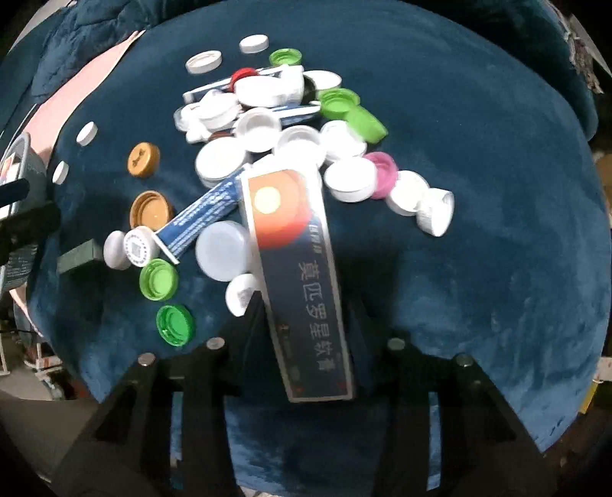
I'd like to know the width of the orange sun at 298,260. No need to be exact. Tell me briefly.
Approximately 3 centimeters.
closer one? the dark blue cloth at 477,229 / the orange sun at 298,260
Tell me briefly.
The orange sun is closest.
